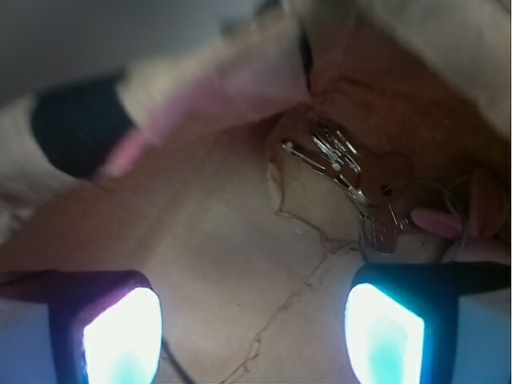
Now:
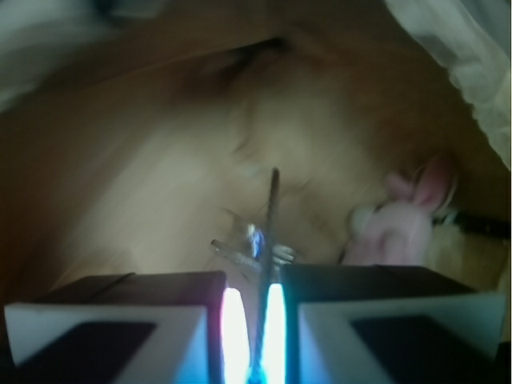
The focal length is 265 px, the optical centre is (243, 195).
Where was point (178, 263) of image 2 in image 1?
[228, 336]
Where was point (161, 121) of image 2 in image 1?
[197, 173]
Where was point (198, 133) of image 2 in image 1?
[239, 183]
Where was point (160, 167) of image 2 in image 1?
[200, 226]
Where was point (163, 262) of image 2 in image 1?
[211, 335]
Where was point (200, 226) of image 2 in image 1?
[250, 292]
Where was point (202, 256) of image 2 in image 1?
[254, 328]
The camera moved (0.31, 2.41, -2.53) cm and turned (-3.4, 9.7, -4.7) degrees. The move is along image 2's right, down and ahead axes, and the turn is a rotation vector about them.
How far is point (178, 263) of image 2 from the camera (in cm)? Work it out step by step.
Match in image 1: (228, 336)
Lens distortion: small
Without the rotation = (228, 336) rotated by (3.4, -9.7, 4.7) degrees = (172, 316)
Parallax in y = 316 - 263 = 53 px
Pixels from centre = 316 - 195 = 121 px
Depth = (focal length * move down - pixels from centre * move ahead) / parallax = (265 * 2.41 - 121 * (-2.53)) / 53 = (638.65 - (-306.13)) / 53 = 944.78 / 53 = 17.8 cm
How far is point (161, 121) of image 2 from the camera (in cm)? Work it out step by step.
Match in image 1: (197, 173)
Lens distortion: small
Without the rotation = (197, 173) rotated by (3.4, -9.7, 4.7) degrees = (151, 150)
Parallax in y = 150 - 121 = 29 px
Pixels from centre = 150 - 195 = -45 px
Depth = (focal length * move down - pixels from centre * move ahead) / parallax = (265 * 2.41 - (-45) * (-2.53)) / 29 = (638.65 - 113.85) / 29 = 524.8 / 29 = 18.1 cm
